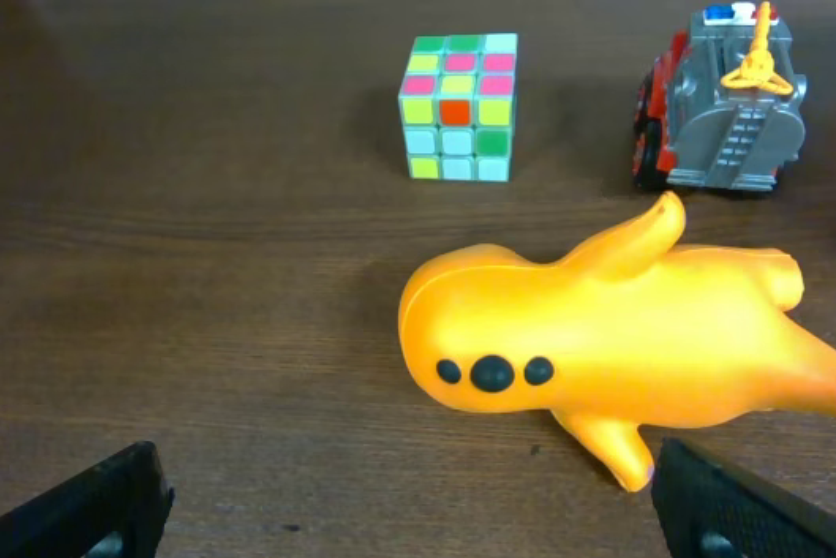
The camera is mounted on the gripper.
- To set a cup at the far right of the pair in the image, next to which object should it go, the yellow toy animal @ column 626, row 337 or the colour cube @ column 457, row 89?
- the yellow toy animal
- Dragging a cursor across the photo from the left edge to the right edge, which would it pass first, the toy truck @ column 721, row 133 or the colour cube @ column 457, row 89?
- the colour cube
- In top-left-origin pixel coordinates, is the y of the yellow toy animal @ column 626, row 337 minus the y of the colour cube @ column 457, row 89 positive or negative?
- positive
